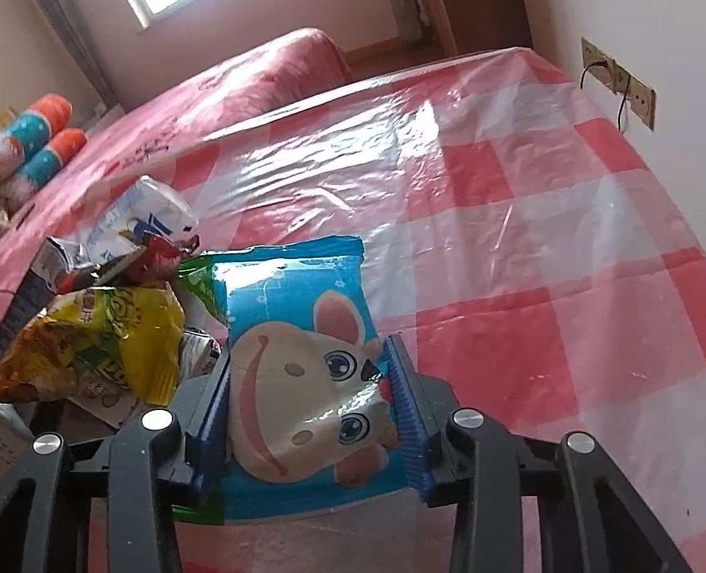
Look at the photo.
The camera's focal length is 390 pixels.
Find the distance between the table near <536, 304> and the camera. Roughly is fine.
=> Roughly 14 cm
Do you think the wall socket near <617, 82> or pixel <25, 121> is closer to the camera?
=> The wall socket near <617, 82>
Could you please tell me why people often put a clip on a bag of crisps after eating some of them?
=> A clip keeps air and moisture out, so the crisps stay crunchy for longer.
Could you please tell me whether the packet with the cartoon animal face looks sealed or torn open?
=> It looks sealed.
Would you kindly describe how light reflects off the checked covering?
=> Bright, glossy glare shows on the covering, especially toward its far side.
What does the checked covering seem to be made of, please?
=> Shiny, clear plastic over a checked cloth, or printed plastic
